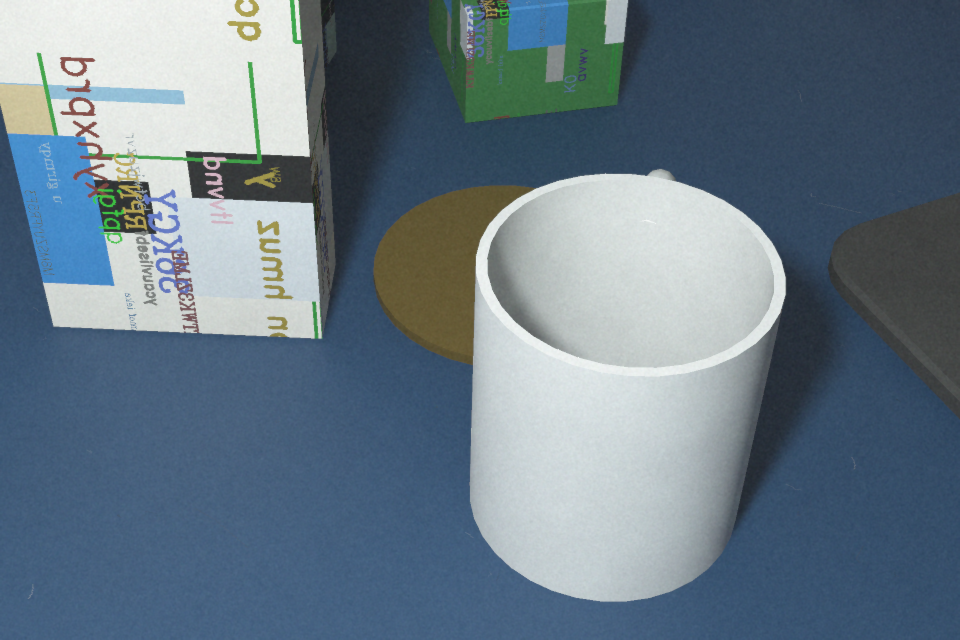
Say whether the spot at pixel <225, 281> sits closer to the lens than the mug at <612, 437> does. Write 1 for yes and 0 for no. -> 0
Depth to the spot at pixel <371, 530>, please. Report lengths in metres. -> 0.437 metres
Tell me the distance from the viewpoint to the spot at pixel <56, 17>. Report lengths in metres. -> 0.415 metres
